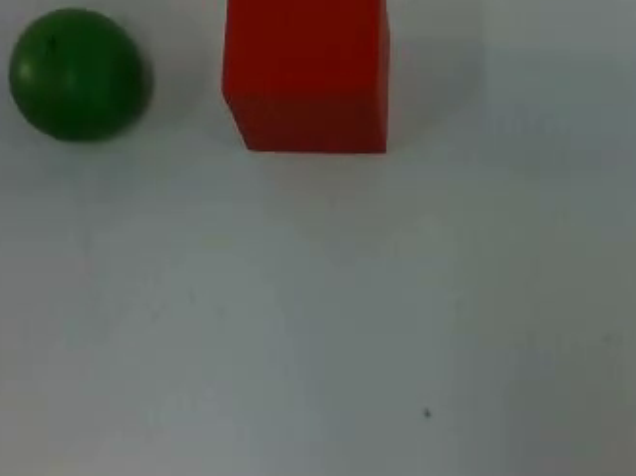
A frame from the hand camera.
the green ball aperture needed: 45 millimetres
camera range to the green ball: 377 millimetres
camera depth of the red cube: 357 millimetres
